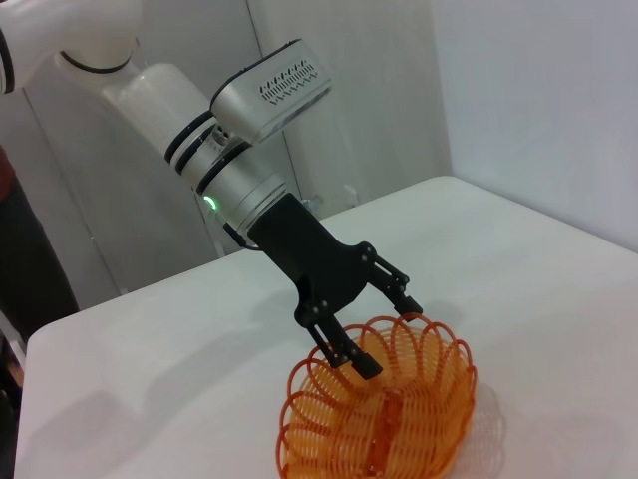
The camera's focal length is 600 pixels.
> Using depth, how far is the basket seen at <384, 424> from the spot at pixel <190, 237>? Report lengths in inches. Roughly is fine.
62 inches
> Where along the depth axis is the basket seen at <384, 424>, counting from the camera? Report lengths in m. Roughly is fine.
0.44 metres
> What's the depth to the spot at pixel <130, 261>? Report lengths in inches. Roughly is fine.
75 inches
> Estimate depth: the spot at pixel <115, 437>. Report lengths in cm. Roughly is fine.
53 centimetres
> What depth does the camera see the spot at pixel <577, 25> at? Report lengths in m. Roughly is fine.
0.57 metres
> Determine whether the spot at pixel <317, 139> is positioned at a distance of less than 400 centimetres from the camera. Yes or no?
Yes
